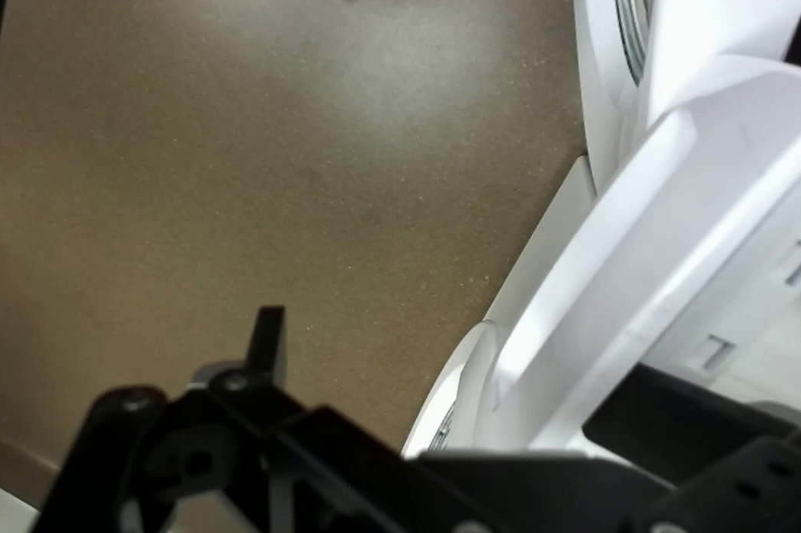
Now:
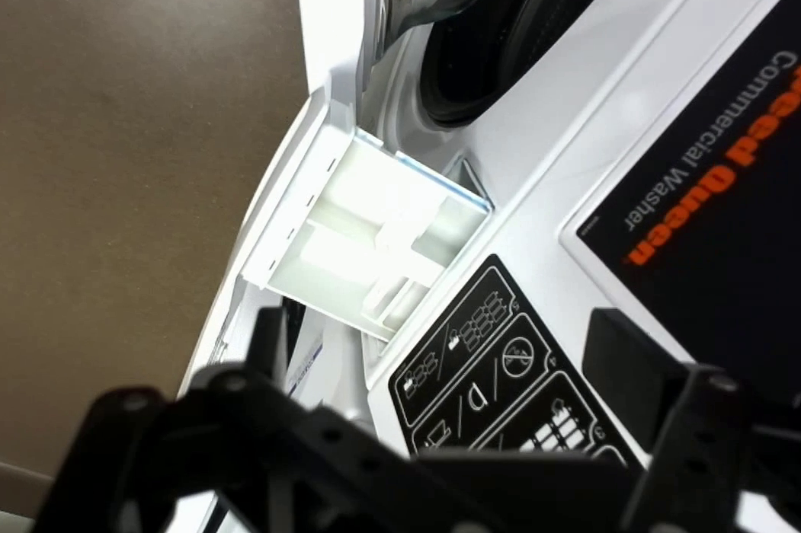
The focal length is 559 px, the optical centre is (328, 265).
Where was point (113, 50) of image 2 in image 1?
[323, 124]
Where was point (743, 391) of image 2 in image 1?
on the gripper
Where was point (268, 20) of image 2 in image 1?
[498, 76]
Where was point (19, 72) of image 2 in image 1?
[234, 153]
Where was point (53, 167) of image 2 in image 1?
[259, 247]
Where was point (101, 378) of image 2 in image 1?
hidden
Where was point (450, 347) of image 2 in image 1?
out of view
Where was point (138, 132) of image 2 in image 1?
[344, 210]
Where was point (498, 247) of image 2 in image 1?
out of view
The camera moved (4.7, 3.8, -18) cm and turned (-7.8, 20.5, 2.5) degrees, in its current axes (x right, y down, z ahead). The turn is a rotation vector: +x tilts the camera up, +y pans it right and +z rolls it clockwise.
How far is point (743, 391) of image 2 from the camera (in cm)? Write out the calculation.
Match in image 1: it moves with the camera, so can't triangulate
Depth by eye ≈ 11.3 cm
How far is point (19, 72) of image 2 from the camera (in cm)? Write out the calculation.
Match in image 1: (234, 153)
Lens distortion: small
Without the rotation = (234, 153) rotated by (7.8, -20.5, -2.5) degrees = (-13, 58)
Shift in x = -13 - 19 = -32 px
Pixels from centre = -13 - 328 = -341 px
Depth = (focal length × move right - pixels from centre × move ahead) / shift = (559 × 4.7 - (-341) × (-18)) / (-32) = (2627.3 - 6138) / (-32) = -3510.7 / (-32) = 109.7 cm
